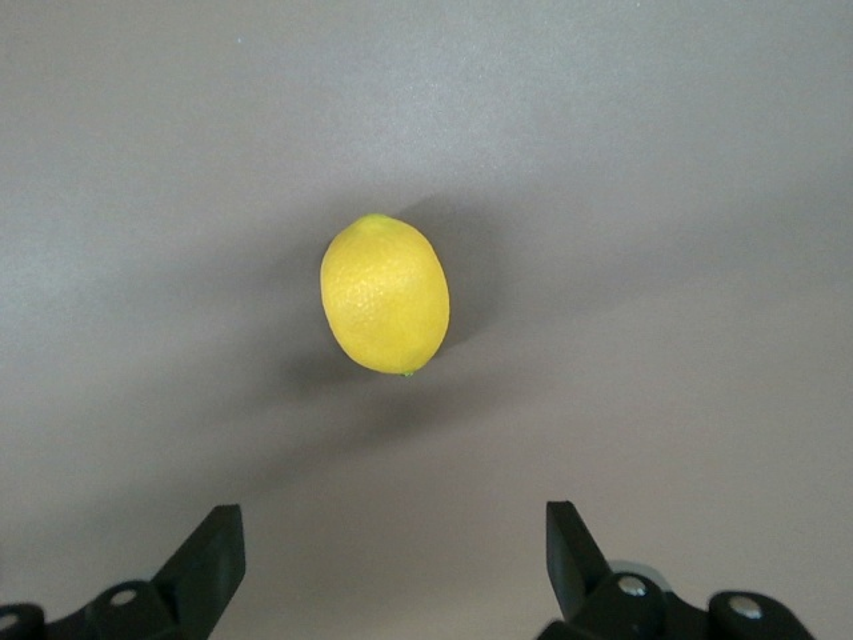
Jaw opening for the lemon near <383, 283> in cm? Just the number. 6.5
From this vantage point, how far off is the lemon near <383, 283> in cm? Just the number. 25.1
